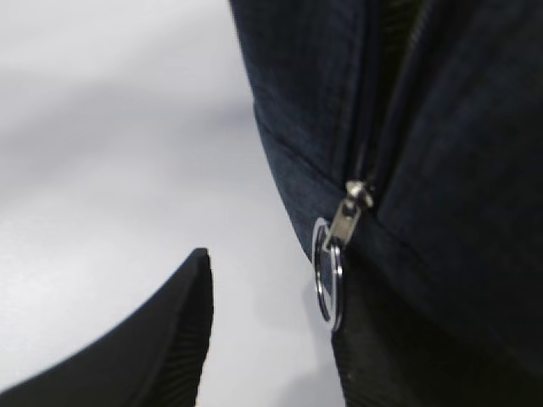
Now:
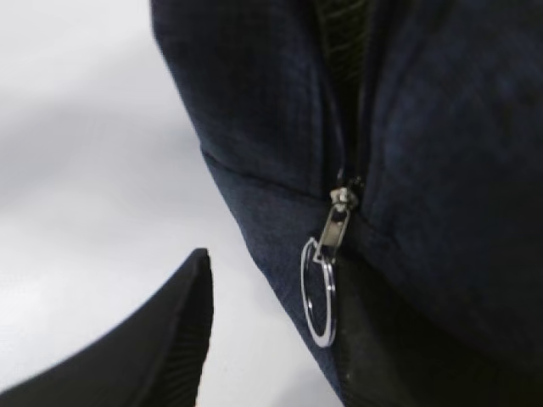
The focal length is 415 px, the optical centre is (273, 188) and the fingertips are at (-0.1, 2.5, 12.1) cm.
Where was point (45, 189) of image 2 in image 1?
[89, 164]
